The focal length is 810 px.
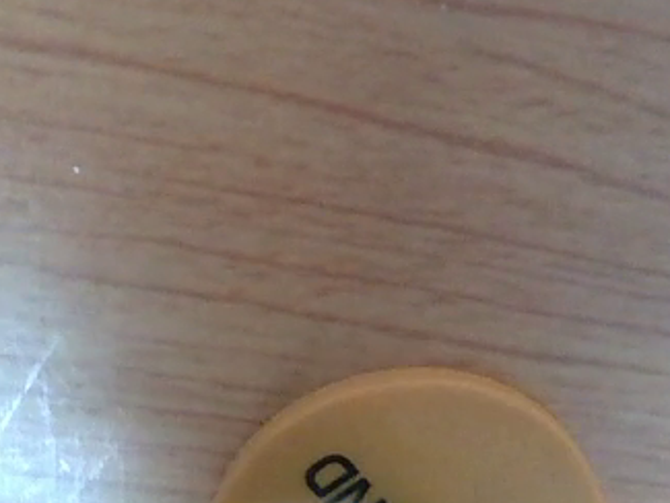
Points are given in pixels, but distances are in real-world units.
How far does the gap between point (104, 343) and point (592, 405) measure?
58 mm

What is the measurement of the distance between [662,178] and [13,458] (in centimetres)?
8.0

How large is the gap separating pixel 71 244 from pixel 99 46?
0.068 ft

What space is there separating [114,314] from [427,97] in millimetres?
41

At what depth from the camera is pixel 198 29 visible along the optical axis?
8.0 cm

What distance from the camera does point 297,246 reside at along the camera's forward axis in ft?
0.29

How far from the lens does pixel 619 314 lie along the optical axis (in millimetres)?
93

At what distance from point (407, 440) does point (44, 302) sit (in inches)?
1.70

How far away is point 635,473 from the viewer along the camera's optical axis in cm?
10.0

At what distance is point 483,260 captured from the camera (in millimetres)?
90

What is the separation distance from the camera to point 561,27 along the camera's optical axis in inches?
3.26

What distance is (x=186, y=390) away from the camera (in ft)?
0.30

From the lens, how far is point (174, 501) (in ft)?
0.32

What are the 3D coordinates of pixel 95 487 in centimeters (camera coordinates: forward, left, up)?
(9.5, 2.9, -2.8)

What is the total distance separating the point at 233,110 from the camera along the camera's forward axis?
0.271ft

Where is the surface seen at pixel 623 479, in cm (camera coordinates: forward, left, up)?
(10.0, -3.6, -2.8)

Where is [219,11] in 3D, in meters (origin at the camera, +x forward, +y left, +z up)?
(0.080, 0.011, 0.023)

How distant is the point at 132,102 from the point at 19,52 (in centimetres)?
1.2
